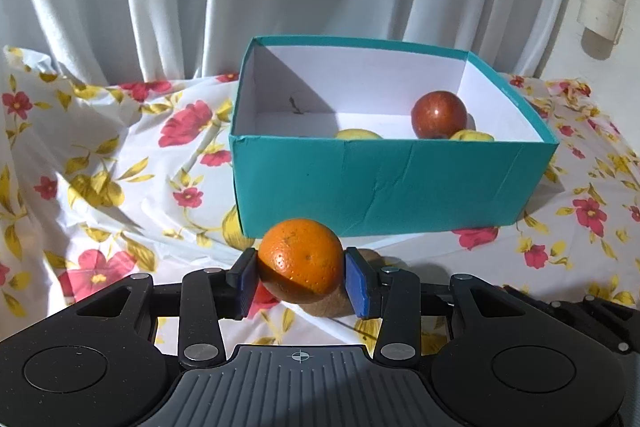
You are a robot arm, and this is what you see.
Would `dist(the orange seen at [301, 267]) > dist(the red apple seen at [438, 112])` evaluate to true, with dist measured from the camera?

No.

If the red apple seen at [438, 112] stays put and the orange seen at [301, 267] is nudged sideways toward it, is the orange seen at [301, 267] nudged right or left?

Right.

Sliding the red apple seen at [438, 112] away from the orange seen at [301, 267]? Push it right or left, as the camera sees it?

Right.

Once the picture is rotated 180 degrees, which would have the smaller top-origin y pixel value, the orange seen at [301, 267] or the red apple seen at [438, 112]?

The orange.

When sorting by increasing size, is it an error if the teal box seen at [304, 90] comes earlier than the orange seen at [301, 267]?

Yes.

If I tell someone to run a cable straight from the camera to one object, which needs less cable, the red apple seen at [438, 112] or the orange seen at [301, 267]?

The orange.

